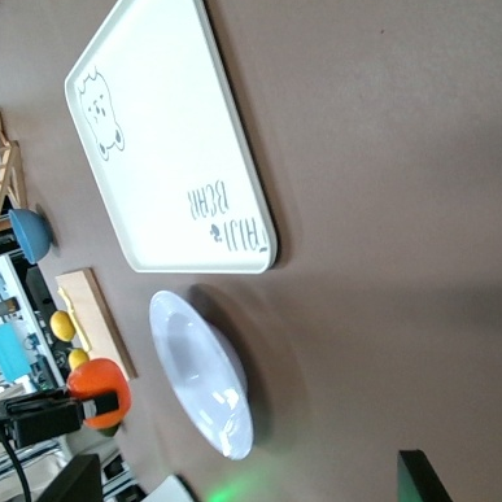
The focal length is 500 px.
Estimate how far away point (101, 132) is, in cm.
63.2
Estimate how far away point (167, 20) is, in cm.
41.1
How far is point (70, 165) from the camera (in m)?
0.819
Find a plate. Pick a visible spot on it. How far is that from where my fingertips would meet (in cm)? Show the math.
Where the fingertips would meet: pixel (251, 458), depth ≈ 16.4 cm
Plate: pixel (201, 365), depth ≈ 63.9 cm
Forward = object depth - fingertip depth = 63.9 - 16.4 = 47.5 cm
Right of the fingertips ≈ -9.5 cm
Down from the fingertips ≈ 5.4 cm
Straight-line distance = √(forward² + right² + down²) = √(47.5² + (-9.5)² + 5.4²) = 48.7 cm
